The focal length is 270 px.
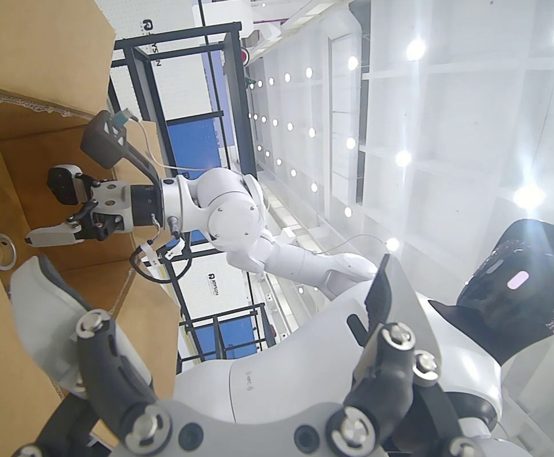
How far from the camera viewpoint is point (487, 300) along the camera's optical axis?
19.92 inches

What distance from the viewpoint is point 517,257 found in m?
0.487

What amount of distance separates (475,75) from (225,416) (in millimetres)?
5494

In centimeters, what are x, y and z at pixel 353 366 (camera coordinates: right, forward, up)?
(12.6, 44.2, -22.5)

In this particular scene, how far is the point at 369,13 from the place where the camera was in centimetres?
565.0

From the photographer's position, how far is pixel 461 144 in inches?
181.70

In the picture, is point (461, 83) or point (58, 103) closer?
point (58, 103)

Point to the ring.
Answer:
(0, 249)

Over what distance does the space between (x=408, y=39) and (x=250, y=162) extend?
544.3 centimetres

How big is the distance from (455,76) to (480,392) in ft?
17.739

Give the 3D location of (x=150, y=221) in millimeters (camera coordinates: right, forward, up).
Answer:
(-168, 348, 10)

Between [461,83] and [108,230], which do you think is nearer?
[108,230]

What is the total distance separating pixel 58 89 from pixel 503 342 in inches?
28.52

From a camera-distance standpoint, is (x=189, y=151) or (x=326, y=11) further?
(x=326, y=11)

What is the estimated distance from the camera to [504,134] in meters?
4.122

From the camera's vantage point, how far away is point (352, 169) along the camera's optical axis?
6.743 m

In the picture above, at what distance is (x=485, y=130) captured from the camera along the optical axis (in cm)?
430.2

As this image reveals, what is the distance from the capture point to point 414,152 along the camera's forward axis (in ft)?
17.266
